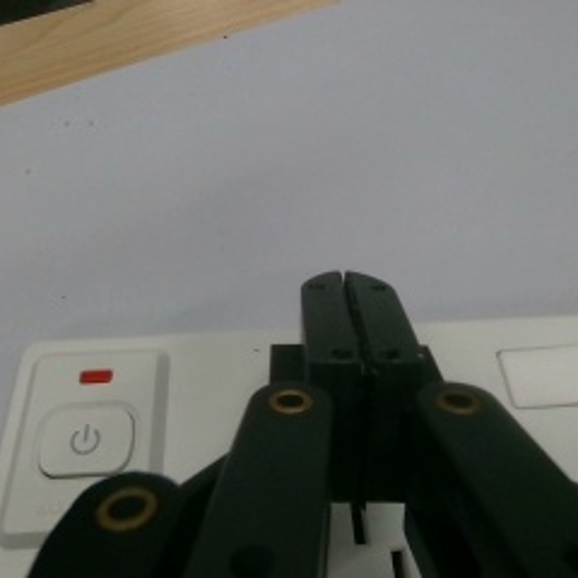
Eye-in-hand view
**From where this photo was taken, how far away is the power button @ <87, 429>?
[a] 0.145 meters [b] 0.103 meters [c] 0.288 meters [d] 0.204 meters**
b

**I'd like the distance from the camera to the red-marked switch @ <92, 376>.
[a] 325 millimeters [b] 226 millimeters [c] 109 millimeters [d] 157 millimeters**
c

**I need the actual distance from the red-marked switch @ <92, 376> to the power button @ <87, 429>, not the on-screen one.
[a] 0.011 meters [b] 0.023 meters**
a

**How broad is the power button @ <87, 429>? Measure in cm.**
1.7 centimeters

